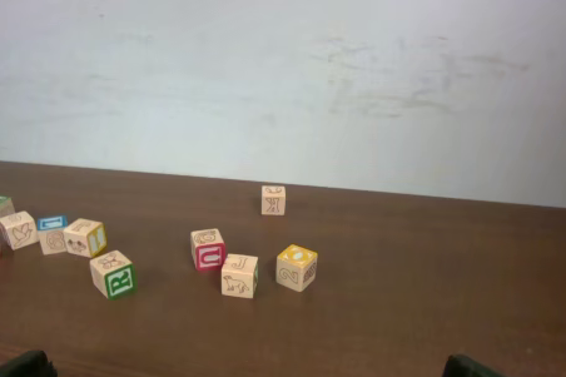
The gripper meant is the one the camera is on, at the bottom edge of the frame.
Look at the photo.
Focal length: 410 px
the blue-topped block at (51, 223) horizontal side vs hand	left
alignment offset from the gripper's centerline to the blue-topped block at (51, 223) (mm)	left 214, down 113
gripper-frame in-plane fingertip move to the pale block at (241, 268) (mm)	left 5, down 123
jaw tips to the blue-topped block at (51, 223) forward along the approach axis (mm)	332
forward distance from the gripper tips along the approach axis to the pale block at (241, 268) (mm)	255
